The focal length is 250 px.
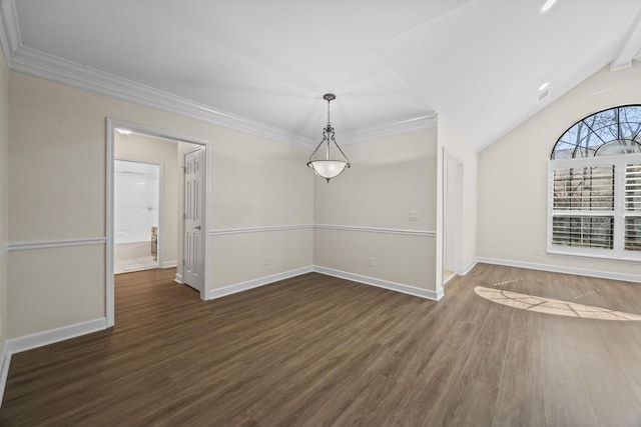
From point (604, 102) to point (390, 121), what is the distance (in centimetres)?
447

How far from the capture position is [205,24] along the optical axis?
1.89 metres

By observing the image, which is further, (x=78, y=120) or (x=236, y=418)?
(x=78, y=120)

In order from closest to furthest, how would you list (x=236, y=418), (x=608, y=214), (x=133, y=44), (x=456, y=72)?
(x=236, y=418) < (x=133, y=44) < (x=456, y=72) < (x=608, y=214)

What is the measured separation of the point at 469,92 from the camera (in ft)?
10.5

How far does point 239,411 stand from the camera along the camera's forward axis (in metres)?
1.60

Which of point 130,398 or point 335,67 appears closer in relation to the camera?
point 130,398

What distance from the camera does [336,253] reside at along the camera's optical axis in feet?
15.4

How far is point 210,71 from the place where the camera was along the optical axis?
252cm

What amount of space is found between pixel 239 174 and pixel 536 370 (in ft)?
13.0

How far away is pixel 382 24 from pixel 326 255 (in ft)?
12.2

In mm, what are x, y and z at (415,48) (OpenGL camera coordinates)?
(836, 1459, -2223)

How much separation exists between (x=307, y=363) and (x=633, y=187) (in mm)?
6465

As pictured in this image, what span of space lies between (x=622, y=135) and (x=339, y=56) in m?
5.90

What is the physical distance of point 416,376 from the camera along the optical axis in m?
1.96

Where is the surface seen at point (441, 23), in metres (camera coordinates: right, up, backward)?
(0.95, 1.50, -1.98)

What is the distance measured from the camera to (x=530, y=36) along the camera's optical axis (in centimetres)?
260

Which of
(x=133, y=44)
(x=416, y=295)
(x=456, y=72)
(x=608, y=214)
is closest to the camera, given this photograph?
(x=133, y=44)

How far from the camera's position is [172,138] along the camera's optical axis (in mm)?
3182

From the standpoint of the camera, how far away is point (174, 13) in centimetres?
177

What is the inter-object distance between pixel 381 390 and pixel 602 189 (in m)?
6.04

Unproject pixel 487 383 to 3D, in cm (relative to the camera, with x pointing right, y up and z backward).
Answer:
(125, -127, -188)

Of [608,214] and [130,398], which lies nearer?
[130,398]
